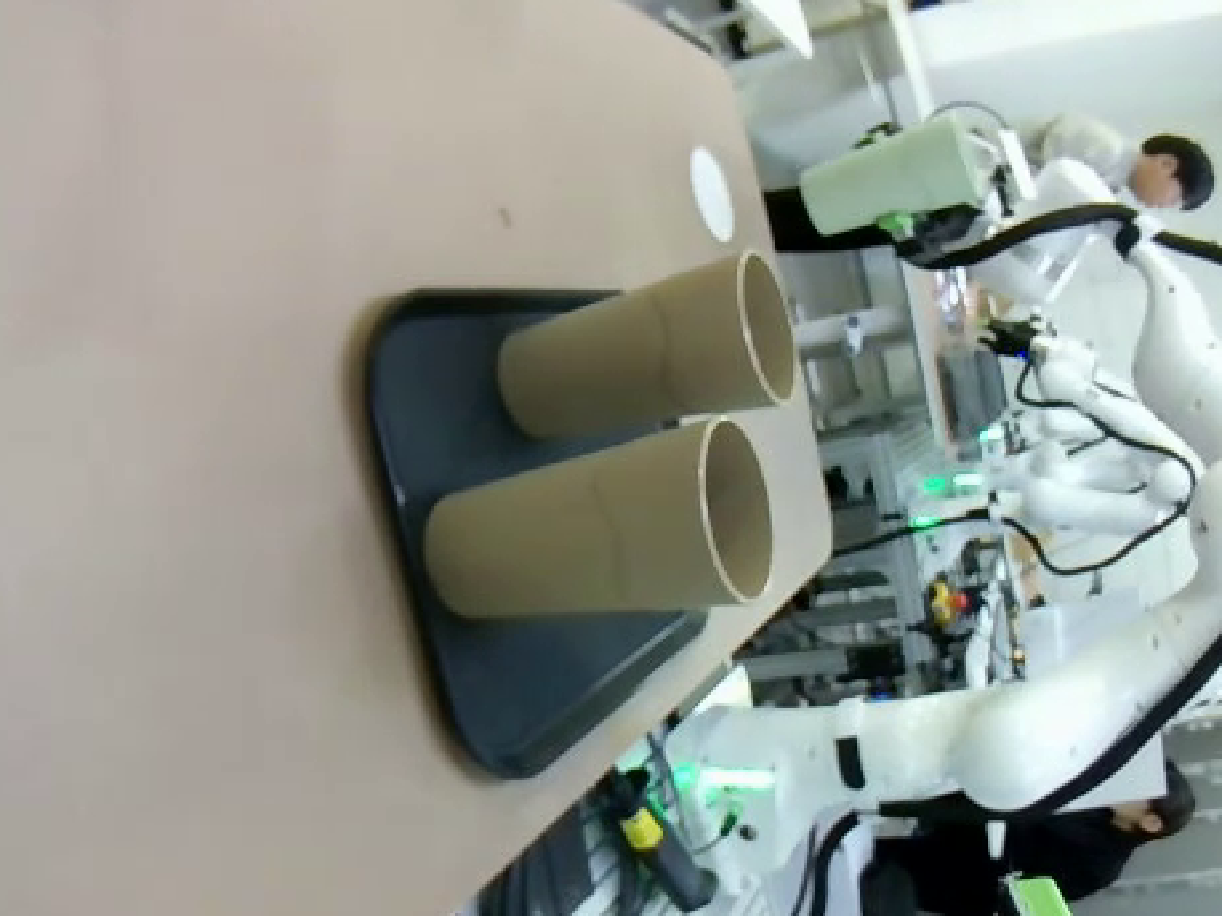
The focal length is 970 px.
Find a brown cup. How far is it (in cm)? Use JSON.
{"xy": [637, 347], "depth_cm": 49.8}
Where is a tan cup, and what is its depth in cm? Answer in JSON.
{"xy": [597, 528], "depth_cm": 41.9}
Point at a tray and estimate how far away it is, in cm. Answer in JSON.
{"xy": [440, 443], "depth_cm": 49.6}
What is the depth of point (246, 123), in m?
0.38
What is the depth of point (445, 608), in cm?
48.3
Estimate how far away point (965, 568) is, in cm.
245.3
